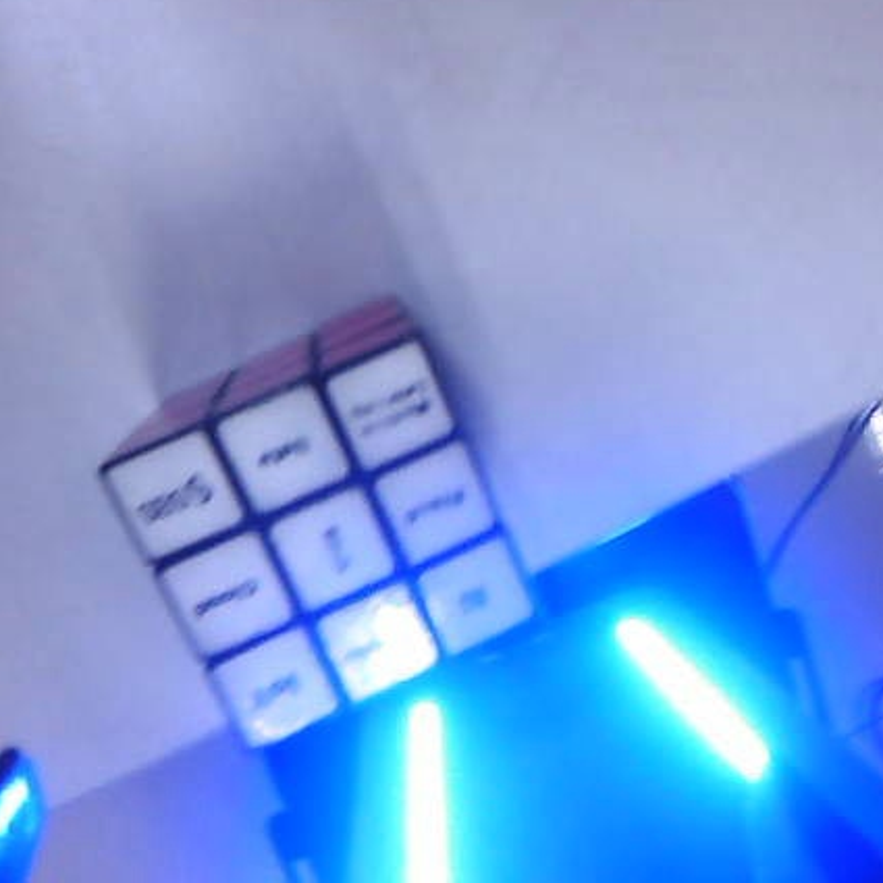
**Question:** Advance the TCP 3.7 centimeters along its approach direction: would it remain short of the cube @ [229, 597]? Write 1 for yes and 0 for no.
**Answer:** 1

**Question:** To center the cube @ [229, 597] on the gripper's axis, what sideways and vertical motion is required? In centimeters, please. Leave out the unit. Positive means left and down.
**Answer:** [+3.5, +3.1]

